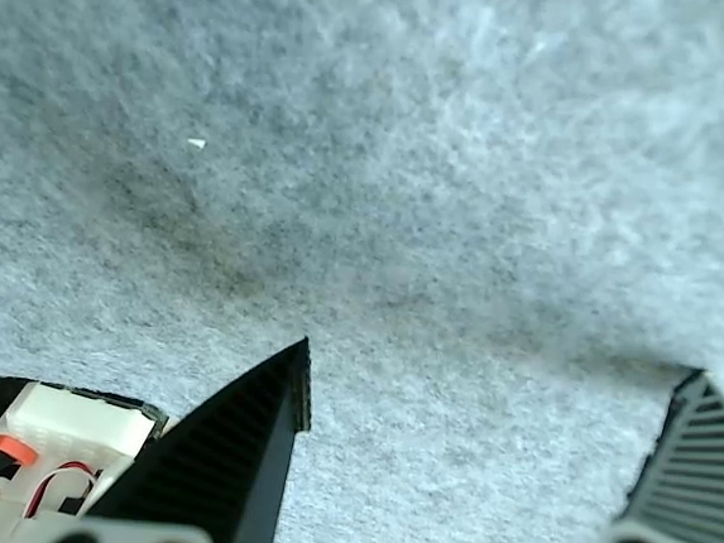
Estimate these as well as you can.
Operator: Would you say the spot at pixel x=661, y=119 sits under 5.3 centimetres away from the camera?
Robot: no
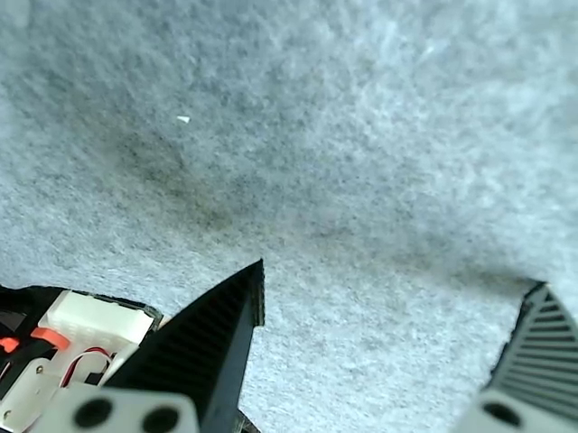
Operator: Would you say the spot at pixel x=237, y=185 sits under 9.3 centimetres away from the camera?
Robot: no
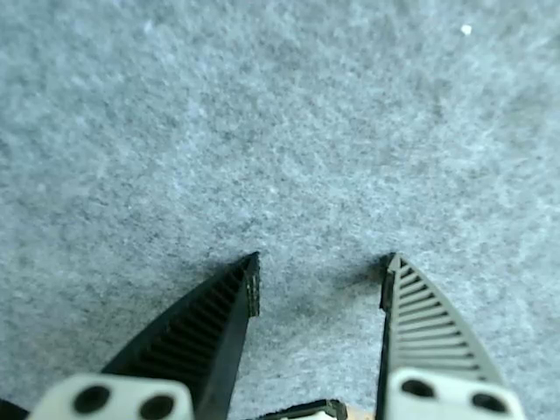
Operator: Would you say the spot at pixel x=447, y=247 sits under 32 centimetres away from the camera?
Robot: yes
